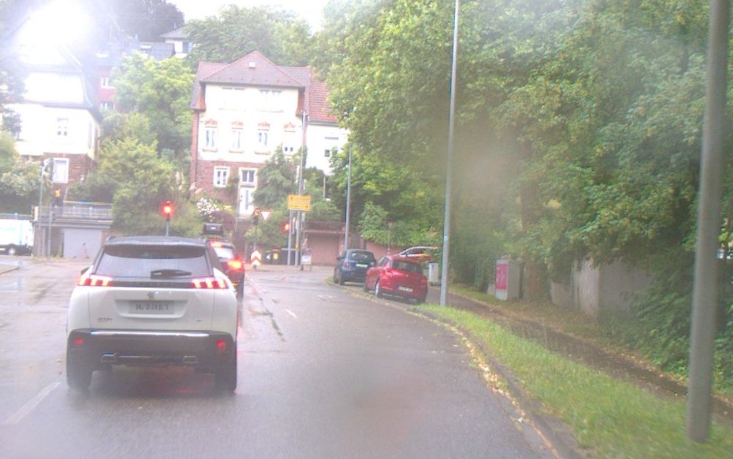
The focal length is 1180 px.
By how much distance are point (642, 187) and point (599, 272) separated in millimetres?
10129

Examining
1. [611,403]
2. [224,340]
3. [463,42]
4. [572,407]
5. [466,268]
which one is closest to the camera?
[611,403]

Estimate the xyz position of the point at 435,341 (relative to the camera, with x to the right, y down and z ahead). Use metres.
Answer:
(1.18, 1.84, 20.39)

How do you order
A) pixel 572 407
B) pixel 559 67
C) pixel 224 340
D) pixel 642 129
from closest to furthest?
pixel 572 407 < pixel 224 340 < pixel 642 129 < pixel 559 67

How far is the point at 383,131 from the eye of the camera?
125ft

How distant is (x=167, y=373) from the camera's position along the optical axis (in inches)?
442

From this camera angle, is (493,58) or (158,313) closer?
(158,313)

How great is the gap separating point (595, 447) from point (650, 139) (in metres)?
23.5

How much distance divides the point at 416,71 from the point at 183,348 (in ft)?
82.4

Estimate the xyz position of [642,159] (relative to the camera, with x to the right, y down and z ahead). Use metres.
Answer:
(7.25, -1.74, 31.67)

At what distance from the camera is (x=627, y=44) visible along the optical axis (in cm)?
2952

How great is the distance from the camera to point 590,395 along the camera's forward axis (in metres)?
11.0

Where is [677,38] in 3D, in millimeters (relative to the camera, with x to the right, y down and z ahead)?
(7463, -4396, 29132)

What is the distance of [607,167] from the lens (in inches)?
1210

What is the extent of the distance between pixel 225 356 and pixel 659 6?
2133cm

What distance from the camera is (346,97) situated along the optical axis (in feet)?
129

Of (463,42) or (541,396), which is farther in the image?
(463,42)

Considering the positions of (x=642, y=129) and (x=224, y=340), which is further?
(x=642, y=129)

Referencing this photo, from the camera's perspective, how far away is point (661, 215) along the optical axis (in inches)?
1092

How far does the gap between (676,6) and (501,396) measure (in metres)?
19.5

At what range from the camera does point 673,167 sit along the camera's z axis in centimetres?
3077

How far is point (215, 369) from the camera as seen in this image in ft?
38.1

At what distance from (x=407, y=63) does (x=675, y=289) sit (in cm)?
1166
